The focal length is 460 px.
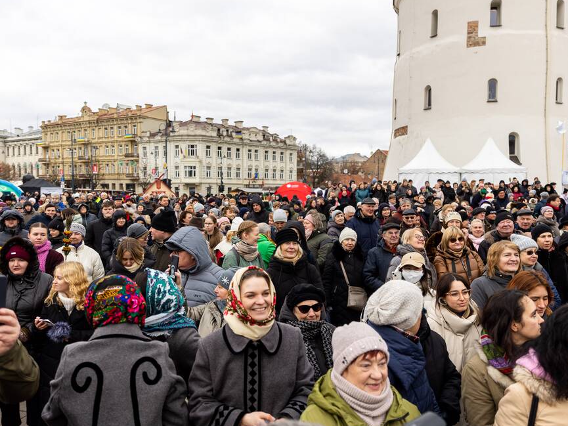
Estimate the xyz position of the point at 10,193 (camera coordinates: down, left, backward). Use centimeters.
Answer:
(-70, 1019, -1751)

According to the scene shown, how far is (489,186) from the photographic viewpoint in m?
17.8

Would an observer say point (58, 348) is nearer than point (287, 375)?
No

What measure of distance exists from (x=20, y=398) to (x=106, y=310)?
65cm

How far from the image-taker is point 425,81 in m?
32.2

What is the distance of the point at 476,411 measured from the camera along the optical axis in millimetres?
2837

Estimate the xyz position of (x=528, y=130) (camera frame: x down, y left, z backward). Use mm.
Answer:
(-5439, -16242, -29814)

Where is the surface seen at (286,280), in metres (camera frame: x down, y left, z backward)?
(0.77, -0.03, -5.18)

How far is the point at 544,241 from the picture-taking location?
6.11m

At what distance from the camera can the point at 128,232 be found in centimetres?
673

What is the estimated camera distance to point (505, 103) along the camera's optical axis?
97.9 feet

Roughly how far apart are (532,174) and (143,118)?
2498 inches

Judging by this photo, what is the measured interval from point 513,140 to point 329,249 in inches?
1108

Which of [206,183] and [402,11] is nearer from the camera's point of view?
[402,11]

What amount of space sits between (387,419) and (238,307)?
1.08 metres

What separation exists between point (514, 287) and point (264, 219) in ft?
25.1

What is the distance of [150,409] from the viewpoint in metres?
2.47

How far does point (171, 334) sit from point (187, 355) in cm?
18

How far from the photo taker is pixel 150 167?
252 ft

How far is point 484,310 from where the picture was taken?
311 cm

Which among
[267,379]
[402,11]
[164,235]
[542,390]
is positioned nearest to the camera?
[542,390]

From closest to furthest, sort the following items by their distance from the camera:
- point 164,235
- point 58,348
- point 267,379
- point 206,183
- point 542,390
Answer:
point 542,390 < point 267,379 < point 58,348 < point 164,235 < point 206,183

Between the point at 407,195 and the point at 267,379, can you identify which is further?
the point at 407,195
